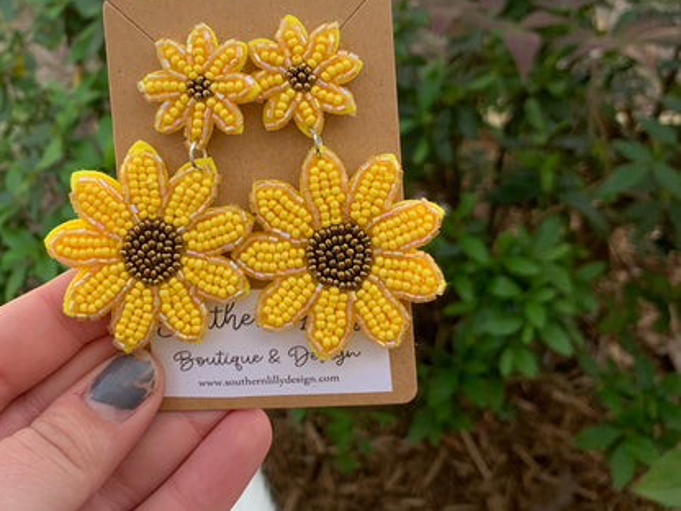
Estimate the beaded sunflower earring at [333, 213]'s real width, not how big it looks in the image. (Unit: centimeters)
6.0cm
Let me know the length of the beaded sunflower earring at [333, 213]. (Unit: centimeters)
9.6cm
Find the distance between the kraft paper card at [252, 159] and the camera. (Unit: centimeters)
35.6cm
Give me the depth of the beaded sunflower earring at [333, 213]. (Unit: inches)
13.6in
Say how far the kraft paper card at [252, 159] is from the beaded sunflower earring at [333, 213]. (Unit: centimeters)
2.9cm
